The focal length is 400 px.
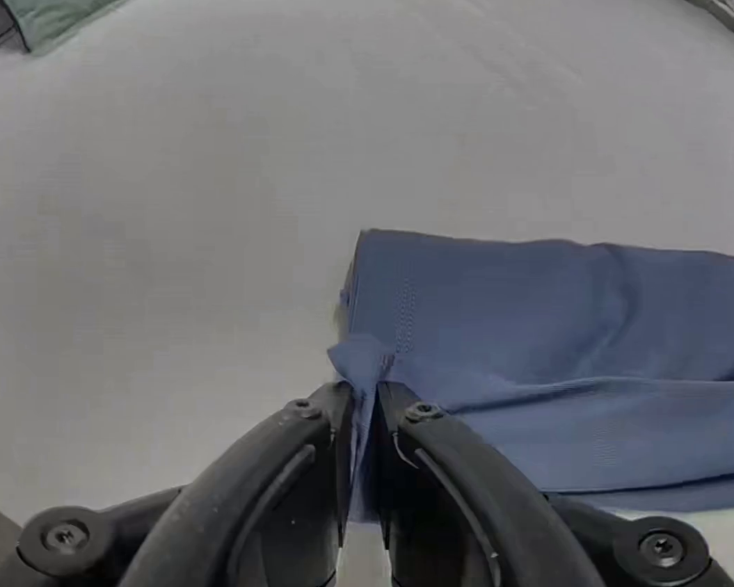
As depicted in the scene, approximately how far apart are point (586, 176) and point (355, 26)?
0.784ft

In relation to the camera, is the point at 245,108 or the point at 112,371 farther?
the point at 245,108

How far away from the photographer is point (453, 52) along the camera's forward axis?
0.283 m

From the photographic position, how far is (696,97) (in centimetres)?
31.4

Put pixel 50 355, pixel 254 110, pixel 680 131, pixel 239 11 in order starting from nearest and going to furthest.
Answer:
pixel 50 355 < pixel 254 110 < pixel 680 131 < pixel 239 11

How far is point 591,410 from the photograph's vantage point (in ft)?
0.487

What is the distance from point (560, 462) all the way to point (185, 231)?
0.194 meters

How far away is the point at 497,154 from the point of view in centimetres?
21.8

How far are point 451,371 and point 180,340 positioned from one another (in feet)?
0.359

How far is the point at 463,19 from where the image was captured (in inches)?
12.88

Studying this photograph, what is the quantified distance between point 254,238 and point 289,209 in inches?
0.91

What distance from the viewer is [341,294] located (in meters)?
0.168

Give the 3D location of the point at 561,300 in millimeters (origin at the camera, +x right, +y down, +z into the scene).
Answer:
(89, 6, 169)

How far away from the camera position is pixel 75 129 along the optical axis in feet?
0.678

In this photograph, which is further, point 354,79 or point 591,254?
point 354,79

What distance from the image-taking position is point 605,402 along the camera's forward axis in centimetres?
15.0

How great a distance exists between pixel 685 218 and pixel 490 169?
146 mm

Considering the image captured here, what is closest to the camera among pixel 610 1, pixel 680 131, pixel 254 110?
pixel 254 110

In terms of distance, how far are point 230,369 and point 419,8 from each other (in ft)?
1.271

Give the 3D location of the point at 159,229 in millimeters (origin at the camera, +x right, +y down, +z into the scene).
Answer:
(-102, -28, 175)

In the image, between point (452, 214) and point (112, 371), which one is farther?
point (452, 214)

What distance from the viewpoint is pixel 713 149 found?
257 mm

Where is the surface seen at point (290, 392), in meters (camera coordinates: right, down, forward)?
(-0.028, 0.038, 0.145)
